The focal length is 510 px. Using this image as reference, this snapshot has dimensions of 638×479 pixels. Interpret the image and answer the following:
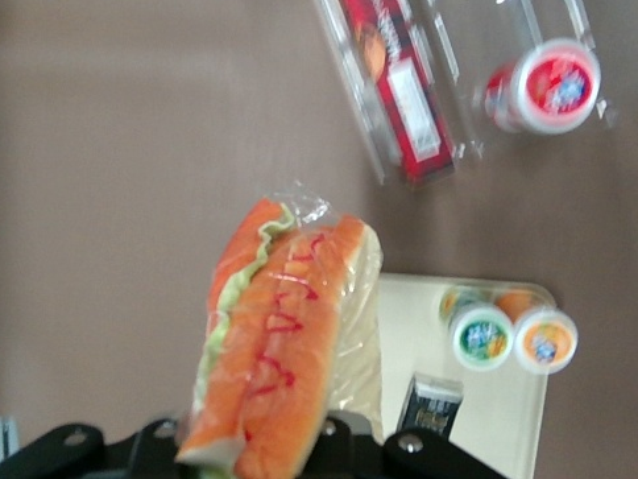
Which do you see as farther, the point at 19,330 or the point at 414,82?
the point at 19,330

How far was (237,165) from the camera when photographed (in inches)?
20.81

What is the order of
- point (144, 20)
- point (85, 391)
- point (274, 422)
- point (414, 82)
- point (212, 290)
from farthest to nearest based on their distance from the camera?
point (85, 391) > point (144, 20) > point (414, 82) > point (212, 290) > point (274, 422)

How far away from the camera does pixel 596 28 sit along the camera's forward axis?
0.385 meters

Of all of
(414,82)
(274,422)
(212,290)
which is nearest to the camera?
(274,422)

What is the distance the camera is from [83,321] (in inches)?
22.56

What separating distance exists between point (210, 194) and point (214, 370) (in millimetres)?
438

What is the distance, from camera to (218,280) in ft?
0.466

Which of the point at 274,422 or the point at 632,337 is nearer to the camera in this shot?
the point at 274,422

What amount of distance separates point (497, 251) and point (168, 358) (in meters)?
0.380

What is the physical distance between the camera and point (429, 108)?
0.401m

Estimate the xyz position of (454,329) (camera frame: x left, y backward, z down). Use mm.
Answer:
(-123, -470, 81)

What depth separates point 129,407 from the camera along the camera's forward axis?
1.944ft

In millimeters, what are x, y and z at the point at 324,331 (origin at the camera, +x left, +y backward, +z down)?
(-1, -124, 22)

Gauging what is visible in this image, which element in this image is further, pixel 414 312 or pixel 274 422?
pixel 414 312

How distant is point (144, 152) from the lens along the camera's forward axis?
0.530 metres

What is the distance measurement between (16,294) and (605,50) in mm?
631

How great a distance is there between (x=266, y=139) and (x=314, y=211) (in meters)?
0.097

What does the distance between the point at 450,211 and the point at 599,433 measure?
30.0 cm

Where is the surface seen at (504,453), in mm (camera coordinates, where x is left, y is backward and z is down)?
(-206, -582, 238)

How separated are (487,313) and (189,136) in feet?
1.119

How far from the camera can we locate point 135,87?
1.695 feet

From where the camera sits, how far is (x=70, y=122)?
52.7cm
